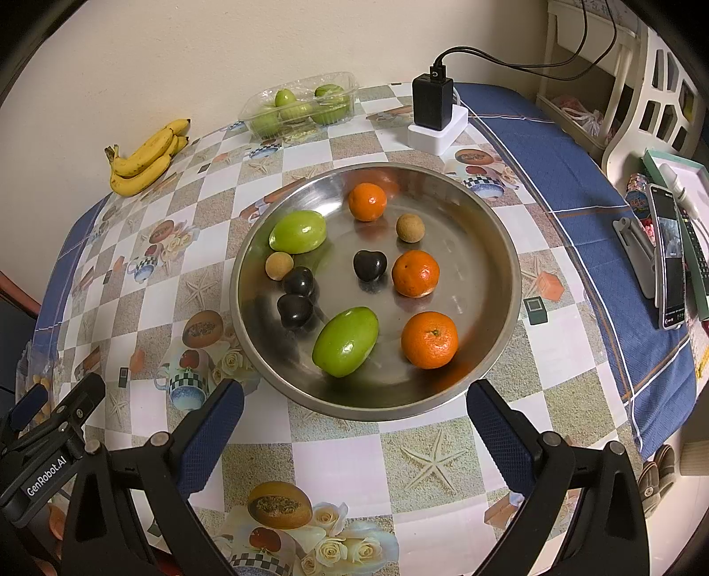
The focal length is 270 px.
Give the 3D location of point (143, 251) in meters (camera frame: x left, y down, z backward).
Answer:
(0.305, -0.077, -0.305)

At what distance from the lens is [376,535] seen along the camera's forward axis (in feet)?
0.45

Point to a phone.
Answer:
(669, 257)

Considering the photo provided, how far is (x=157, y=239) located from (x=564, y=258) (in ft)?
1.64

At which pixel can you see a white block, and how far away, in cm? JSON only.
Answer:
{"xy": [436, 138], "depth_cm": 26.7}

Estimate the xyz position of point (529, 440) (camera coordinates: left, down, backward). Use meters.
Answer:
(-0.053, 0.041, -0.062)

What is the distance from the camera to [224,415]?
0.270ft

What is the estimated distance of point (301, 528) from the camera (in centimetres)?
14.3

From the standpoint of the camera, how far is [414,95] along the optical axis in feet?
0.78

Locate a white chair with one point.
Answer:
(656,89)

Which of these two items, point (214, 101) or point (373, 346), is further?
point (214, 101)

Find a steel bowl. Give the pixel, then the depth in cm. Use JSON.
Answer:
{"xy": [496, 266], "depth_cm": 19.7}

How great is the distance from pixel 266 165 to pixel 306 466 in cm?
35.1

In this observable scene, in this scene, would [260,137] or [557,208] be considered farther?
[260,137]

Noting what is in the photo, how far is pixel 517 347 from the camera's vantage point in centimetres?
18.4

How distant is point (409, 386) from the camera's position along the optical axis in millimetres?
182

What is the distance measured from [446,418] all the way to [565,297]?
6.05 inches

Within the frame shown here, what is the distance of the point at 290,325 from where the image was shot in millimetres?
205

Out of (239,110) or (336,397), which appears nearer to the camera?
(336,397)

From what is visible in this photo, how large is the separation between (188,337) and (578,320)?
1.206 ft

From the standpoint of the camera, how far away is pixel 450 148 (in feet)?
0.96
